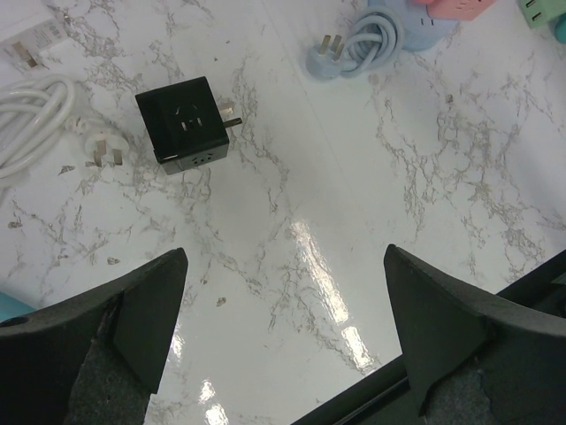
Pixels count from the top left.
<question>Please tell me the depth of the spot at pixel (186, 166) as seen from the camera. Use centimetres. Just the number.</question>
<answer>31.1</answer>
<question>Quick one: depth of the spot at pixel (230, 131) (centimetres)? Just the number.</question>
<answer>34.3</answer>
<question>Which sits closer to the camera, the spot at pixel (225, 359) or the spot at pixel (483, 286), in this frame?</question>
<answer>spot at pixel (225, 359)</answer>
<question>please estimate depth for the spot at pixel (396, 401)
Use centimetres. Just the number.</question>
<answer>36.0</answer>
